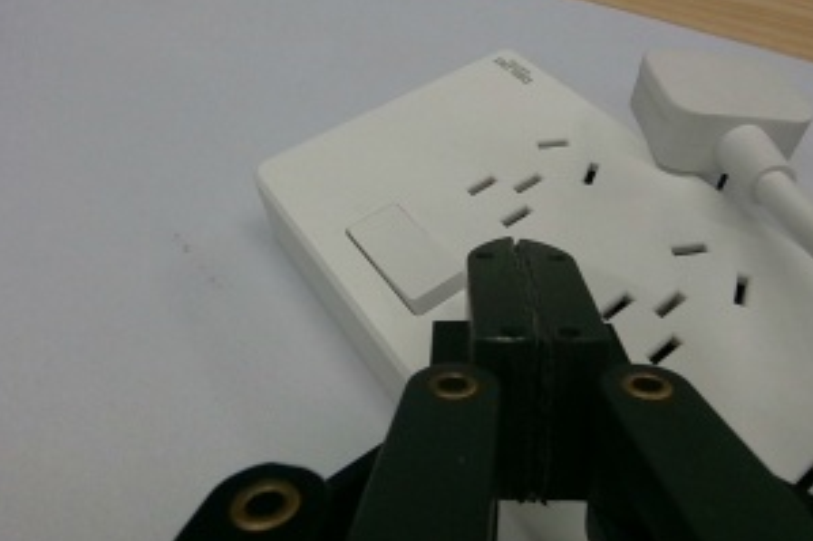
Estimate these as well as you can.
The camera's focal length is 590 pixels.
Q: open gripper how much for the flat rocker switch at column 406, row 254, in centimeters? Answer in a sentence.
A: The flat rocker switch at column 406, row 254 measures 1.3 centimeters across.
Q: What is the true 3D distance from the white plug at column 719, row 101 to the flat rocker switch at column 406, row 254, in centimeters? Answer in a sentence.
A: The Euclidean distance from the white plug at column 719, row 101 to the flat rocker switch at column 406, row 254 measures 7.9 centimeters.
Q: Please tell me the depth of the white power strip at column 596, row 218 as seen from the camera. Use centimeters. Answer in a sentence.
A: From where the picture was taken, the white power strip at column 596, row 218 is about 13.4 centimeters away.
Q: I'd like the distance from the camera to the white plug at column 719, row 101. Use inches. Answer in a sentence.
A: The camera is separated from the white plug at column 719, row 101 by 5.3 inches.
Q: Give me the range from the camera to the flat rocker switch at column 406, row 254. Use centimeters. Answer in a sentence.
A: The estimated depth of the flat rocker switch at column 406, row 254 from the camera is 12.9 centimeters.
